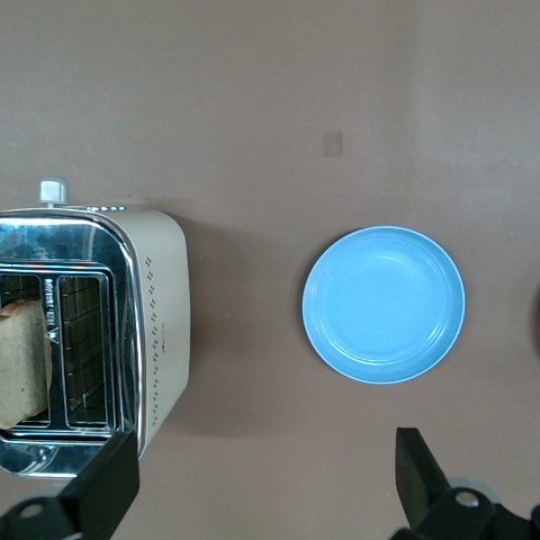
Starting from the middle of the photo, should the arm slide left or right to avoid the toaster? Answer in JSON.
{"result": "right"}
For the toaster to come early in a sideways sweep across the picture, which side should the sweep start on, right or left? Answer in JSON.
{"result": "left"}
